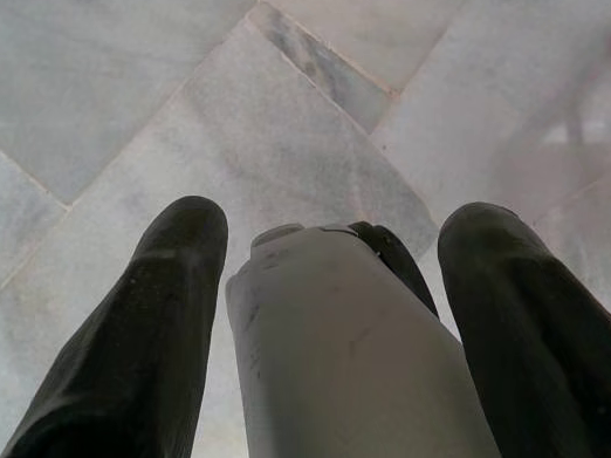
<question>How far does the spot at 407,143 lie from the point of view of this shot, in millimetres? Roughly is fine.</question>
<answer>524</answer>
<question>Looking at this photo, what's the depth of the spot at 86,24, in millimetres? Roughly is fine.</question>
<answer>521</answer>
<question>how far away is the spot at 412,220 from the camera in this shot
I need it in millimetres. Roughly is fine.</question>
<answer>517</answer>
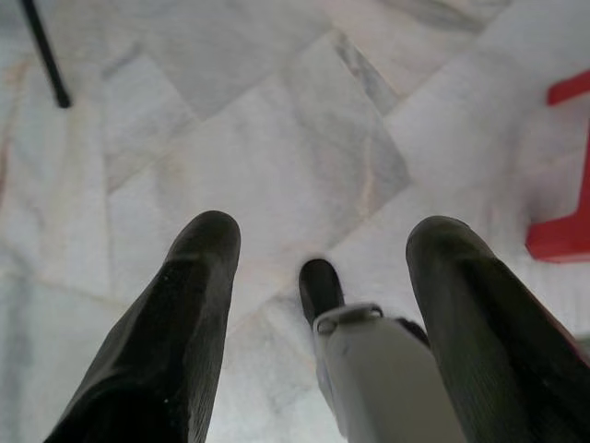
<question>How far does the spot at 536,260 lie from the point of view of this shot, in millimetres? Roughly is fine.</question>
<answer>659</answer>
<question>Looking at this photo, what's the depth of the spot at 248,374, in millimetres? Roughly is fine.</question>
<answer>634</answer>
<question>how far away is the spot at 99,80 from the camera in this shot
I need it in millimetres. Roughly is fine.</question>
<answer>700</answer>
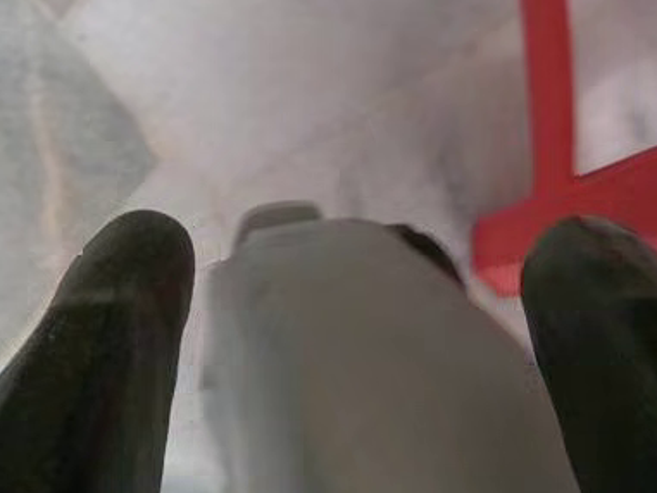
<question>How far does the spot at 606,350 lie from the point of view of this shot, in millimetres? Roughly is fine.</question>
<answer>77</answer>
<question>Looking at this photo, what's the depth of the spot at 530,214, in millimetres? Roughly is fine.</question>
<answer>461</answer>
<question>how far away is the spot at 545,243 from the camera in this shot
I need it in millimetres. Roughly is fine.</question>
<answer>97</answer>
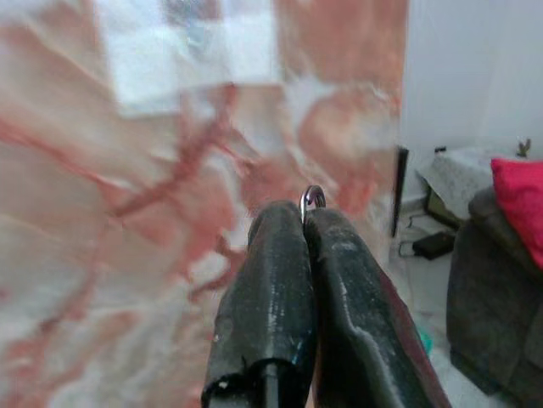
<question>How far does the spot at 253,145 lie from the point of view of this shot, in millimetres? Roughly is fine.</question>
<answer>229</answer>
<question>Looking at this photo, what's the depth of the spot at 322,67, in millimetres? Roughly is fine.</question>
<answer>235</answer>
<question>how far away is the spot at 60,189 from the camera in this shot
I need it in millimetres. Roughly is fine.</question>
<answer>188</answer>
